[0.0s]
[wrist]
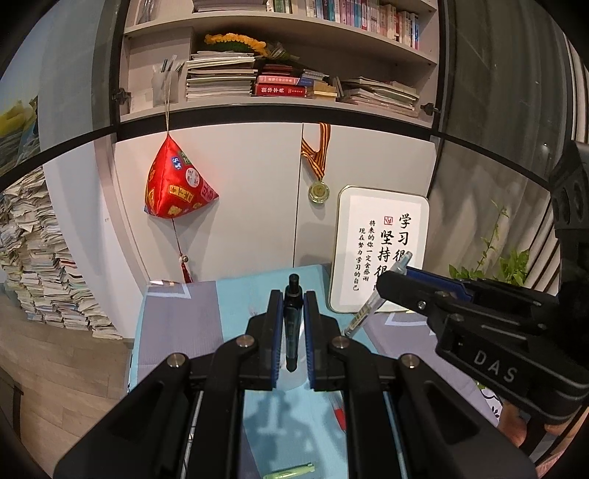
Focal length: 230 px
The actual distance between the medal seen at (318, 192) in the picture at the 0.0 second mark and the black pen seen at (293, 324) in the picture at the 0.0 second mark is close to 0.564 meters.
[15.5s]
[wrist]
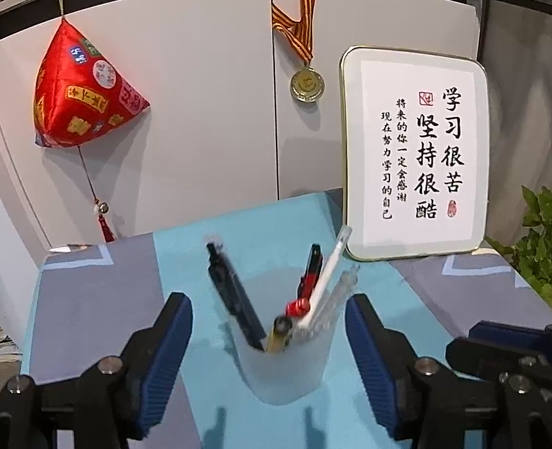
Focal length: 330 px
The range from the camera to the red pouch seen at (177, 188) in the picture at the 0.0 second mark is 0.419 meters.
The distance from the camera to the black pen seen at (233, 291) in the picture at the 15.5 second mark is 0.213 meters.
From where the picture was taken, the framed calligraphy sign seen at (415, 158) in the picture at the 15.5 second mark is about 0.347 meters away.
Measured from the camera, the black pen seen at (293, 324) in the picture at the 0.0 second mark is 0.121 meters away.
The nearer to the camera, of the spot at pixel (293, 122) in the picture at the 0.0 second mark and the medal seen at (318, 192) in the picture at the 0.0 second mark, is the spot at pixel (293, 122) in the picture at the 0.0 second mark.
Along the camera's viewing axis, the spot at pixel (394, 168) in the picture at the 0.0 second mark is 0.685 meters out.
